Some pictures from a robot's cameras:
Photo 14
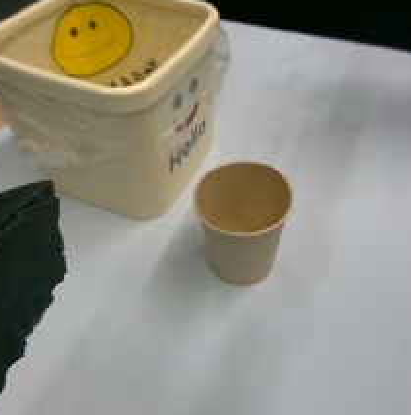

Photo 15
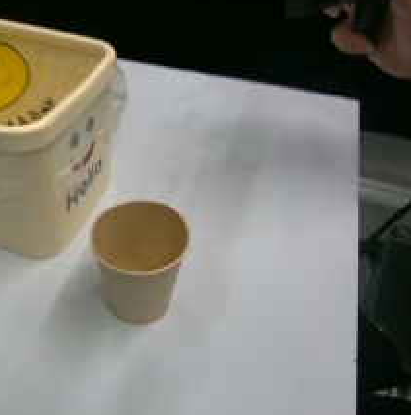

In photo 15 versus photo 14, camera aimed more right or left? right
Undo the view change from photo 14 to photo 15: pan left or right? left
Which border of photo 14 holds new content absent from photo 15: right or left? left
